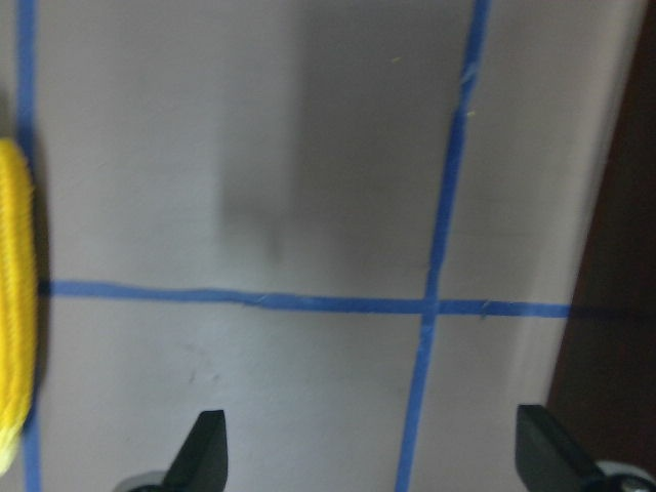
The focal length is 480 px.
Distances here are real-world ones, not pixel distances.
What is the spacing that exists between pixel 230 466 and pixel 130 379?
0.089 metres

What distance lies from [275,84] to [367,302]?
144 millimetres

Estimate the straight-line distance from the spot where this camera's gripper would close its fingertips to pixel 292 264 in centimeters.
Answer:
14.6

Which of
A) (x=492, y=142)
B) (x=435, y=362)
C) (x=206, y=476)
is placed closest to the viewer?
(x=206, y=476)

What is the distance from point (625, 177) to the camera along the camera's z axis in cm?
29.1

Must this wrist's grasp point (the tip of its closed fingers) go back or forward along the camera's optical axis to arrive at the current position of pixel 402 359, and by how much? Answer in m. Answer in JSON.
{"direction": "forward", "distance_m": 0.158}

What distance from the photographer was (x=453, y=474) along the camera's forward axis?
344 millimetres

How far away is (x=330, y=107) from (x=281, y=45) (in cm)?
4.3

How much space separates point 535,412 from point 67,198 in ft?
0.847

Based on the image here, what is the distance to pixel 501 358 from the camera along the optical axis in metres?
0.327

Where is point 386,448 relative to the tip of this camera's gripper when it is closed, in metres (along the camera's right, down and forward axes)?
(0.027, 0.082, 0.171)

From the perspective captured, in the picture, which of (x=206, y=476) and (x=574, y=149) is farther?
(x=574, y=149)

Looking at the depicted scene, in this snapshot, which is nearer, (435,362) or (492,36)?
(492,36)

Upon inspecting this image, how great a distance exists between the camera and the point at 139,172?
0.271 meters

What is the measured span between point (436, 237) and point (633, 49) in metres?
0.165

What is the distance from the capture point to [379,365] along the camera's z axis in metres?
0.317

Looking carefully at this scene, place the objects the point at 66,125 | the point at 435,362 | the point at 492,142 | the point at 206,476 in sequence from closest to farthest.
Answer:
the point at 206,476 → the point at 66,125 → the point at 492,142 → the point at 435,362

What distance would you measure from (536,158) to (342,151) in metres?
0.123

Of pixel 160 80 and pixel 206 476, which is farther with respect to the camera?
pixel 160 80

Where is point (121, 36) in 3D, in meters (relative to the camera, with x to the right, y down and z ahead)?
(-0.112, -0.113, 0.254)

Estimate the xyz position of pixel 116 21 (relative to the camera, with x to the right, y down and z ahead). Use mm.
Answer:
(-114, -121, 252)

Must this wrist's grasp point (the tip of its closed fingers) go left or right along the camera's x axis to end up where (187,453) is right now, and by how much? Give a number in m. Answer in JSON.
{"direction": "left", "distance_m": 0.049}

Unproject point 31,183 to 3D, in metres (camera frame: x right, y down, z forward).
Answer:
(-0.167, -0.036, 0.264)

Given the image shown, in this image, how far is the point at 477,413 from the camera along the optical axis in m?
0.335

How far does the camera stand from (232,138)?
0.273 m

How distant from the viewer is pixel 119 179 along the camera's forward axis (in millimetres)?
270

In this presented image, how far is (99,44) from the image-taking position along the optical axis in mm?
253
